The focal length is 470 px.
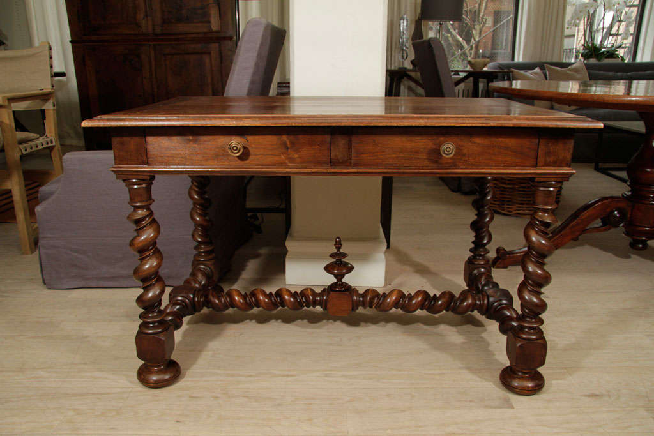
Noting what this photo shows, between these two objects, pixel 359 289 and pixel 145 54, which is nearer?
pixel 359 289

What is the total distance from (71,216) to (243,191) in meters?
0.74

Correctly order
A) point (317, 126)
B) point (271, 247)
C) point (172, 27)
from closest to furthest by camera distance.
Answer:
point (317, 126) → point (271, 247) → point (172, 27)

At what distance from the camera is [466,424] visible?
1.08m

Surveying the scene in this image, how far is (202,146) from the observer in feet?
3.54

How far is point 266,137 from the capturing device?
1.06 metres

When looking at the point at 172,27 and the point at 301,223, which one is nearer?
the point at 301,223

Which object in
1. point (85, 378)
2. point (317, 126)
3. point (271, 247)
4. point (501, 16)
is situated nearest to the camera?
point (317, 126)

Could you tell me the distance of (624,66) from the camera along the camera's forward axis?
15.0ft

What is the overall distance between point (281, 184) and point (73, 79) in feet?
9.10

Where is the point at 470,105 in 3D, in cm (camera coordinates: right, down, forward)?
(39, -31, 129)

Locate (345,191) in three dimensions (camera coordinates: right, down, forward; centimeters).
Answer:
(7, -10, 174)

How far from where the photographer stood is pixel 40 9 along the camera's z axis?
4301 mm

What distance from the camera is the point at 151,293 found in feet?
3.84

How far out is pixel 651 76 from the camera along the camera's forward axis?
438cm

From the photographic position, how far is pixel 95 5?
11.2ft

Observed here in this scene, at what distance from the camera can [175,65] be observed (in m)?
3.46

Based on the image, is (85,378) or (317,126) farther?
(85,378)

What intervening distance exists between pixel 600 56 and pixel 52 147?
4.82 m

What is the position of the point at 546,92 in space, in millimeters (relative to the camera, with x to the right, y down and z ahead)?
(732, -417, 1573)

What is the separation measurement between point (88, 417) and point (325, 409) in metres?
0.55

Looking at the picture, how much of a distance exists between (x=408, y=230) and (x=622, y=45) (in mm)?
4540

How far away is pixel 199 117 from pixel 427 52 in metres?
1.70
